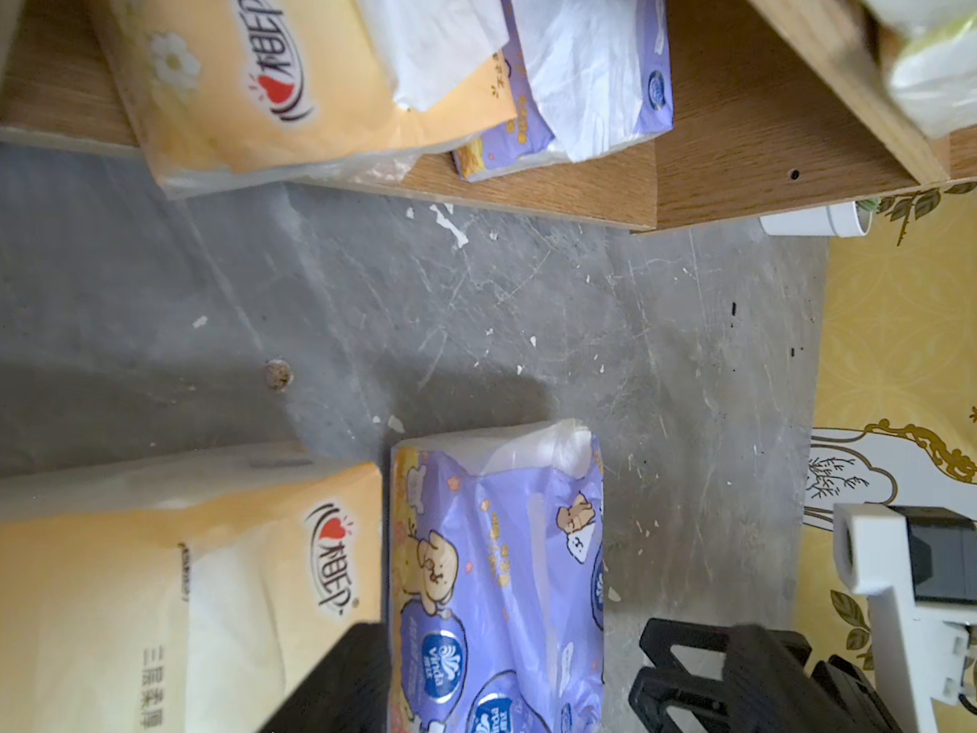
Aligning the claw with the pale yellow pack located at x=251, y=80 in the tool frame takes 6.5 cm to the left and 8.4 cm up.
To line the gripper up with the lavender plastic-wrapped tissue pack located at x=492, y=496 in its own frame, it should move 2.0 cm to the left and 4.7 cm down.
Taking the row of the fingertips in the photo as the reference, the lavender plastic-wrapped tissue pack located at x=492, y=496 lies above it.
